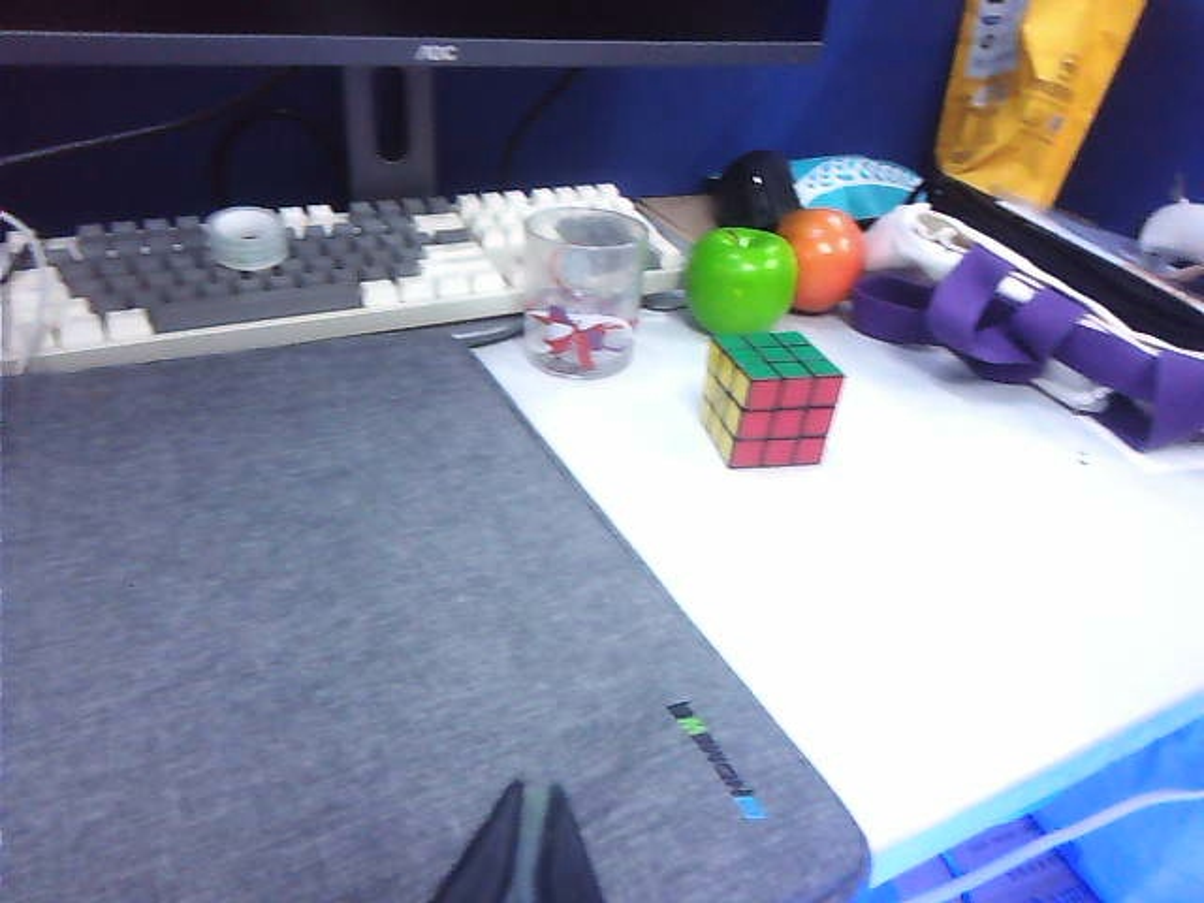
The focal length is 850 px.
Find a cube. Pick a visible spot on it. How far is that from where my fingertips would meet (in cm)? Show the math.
Where the fingertips would meet: at (534, 796), depth ~ 9.5 cm
Cube: at (772, 394), depth ~ 45.1 cm
Ahead = object depth - fingertip depth = 45.1 - 9.5 = 35.6 cm
Right of the fingertips ~ 9.1 cm
Down from the fingertips ~ -7.0 cm
Distance = sqrt(ahead**2 + right**2 + down**2) = sqrt(35.6**2 + 9.1**2 + (-7.0)**2) = 37.4 cm
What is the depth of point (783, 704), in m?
0.33
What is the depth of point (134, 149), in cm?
58.9
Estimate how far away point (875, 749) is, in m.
0.32
